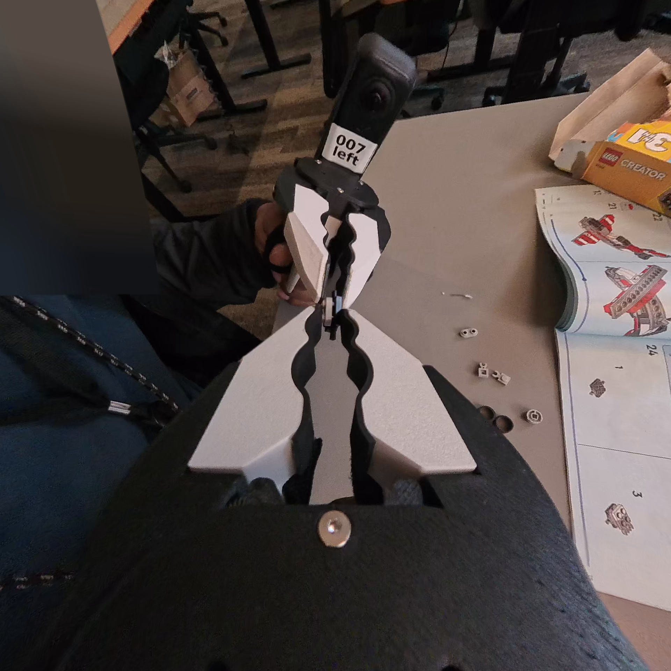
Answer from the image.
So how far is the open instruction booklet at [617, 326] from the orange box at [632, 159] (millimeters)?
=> About 176 mm.
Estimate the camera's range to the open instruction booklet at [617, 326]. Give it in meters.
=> About 0.226 m.
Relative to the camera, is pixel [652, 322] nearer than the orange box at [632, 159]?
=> Yep.
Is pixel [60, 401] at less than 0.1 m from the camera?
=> Nope.
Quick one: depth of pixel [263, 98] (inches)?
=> About 79.4 in.
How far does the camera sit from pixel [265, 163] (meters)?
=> About 1.718 m.
